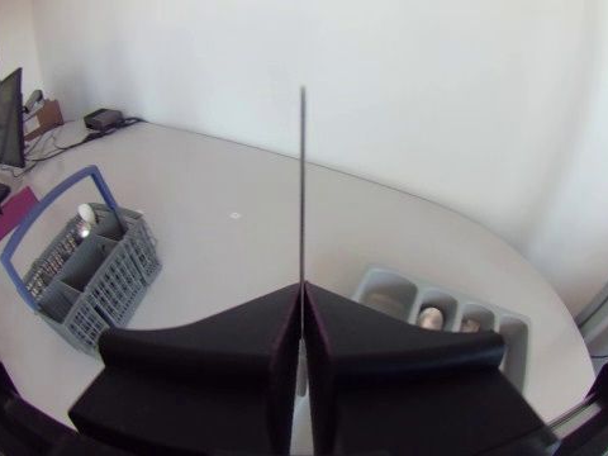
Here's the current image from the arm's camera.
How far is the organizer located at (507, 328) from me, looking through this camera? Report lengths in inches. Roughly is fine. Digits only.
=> 13
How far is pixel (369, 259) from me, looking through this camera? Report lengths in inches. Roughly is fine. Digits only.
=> 20
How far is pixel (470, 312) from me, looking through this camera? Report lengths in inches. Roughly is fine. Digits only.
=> 14
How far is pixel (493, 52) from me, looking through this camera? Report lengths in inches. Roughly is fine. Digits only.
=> 15
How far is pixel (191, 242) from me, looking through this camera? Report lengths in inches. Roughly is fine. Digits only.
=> 21
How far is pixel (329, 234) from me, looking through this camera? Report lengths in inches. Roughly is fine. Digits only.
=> 22
